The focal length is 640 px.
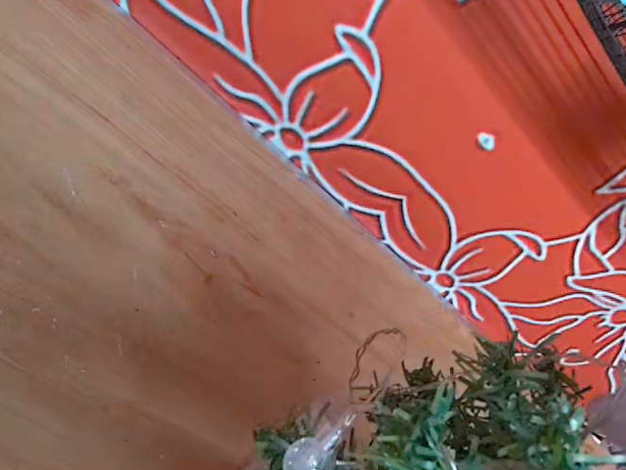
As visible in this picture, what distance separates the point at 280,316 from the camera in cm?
46.1

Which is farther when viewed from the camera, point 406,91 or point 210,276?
point 406,91

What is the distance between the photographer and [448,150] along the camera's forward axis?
57.9cm

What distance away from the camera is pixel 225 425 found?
1.249 ft

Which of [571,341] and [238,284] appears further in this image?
[571,341]

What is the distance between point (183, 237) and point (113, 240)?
2.05 inches

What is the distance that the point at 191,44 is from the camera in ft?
1.741

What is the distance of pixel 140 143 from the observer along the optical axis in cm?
43.8

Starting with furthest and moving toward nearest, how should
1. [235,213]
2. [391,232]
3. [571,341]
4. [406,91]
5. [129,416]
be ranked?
[571,341] → [391,232] → [406,91] → [235,213] → [129,416]

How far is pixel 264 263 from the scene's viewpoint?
0.475 metres

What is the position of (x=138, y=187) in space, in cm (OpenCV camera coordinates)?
(-10.5, -2.5, 41.9)

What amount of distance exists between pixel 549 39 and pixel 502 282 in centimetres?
26.8

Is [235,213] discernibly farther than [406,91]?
No

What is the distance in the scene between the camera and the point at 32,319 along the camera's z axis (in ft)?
1.076

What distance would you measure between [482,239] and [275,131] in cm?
23.4

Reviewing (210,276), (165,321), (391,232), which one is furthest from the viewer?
(391,232)

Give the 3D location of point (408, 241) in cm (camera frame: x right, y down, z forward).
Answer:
(10.3, 0.8, 65.4)

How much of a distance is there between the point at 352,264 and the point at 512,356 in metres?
0.350

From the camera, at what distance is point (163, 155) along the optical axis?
1.473 feet

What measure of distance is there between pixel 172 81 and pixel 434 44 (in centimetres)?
20.3

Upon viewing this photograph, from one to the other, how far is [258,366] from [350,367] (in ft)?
0.326

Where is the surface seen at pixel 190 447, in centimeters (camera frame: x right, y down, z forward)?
(-6.5, 11.1, 35.6)

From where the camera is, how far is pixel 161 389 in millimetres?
360
